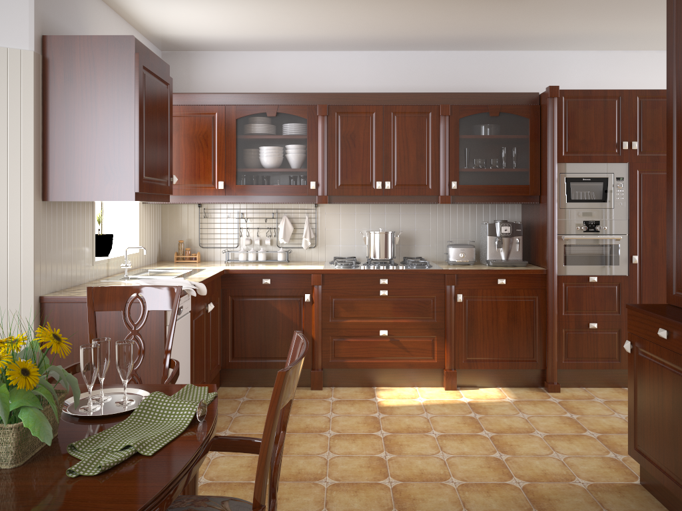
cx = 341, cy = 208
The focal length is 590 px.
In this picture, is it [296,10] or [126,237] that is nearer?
[296,10]

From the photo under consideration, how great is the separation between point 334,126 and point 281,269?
1.05 metres

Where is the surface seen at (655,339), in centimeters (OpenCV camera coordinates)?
(127, 53, 238)

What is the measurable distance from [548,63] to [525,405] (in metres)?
2.56

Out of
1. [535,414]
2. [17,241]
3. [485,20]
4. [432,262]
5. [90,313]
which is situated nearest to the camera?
[90,313]

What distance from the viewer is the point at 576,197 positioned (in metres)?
3.99

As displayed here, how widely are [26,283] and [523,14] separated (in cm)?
319

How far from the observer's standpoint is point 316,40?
4291 mm

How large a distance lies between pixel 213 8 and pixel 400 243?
85.5 inches

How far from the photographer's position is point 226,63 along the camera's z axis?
4.57 m

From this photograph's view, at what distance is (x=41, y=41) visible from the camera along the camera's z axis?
2.77 m

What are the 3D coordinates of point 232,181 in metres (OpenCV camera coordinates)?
(-0.76, -0.19, 4.11)

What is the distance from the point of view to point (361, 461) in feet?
9.31

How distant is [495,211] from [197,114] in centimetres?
234

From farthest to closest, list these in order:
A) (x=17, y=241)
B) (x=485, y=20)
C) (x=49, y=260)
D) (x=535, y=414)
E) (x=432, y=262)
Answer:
1. (x=432, y=262)
2. (x=485, y=20)
3. (x=535, y=414)
4. (x=49, y=260)
5. (x=17, y=241)

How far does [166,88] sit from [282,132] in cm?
106

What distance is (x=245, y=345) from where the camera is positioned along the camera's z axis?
399 cm

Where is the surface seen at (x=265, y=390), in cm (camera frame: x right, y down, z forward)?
(-51, 122, 395)

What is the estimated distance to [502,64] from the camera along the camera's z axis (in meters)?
4.56

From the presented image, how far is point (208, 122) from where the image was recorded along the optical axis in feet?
13.5

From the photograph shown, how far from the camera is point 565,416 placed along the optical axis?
11.3 feet

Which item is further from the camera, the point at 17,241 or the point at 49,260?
the point at 49,260
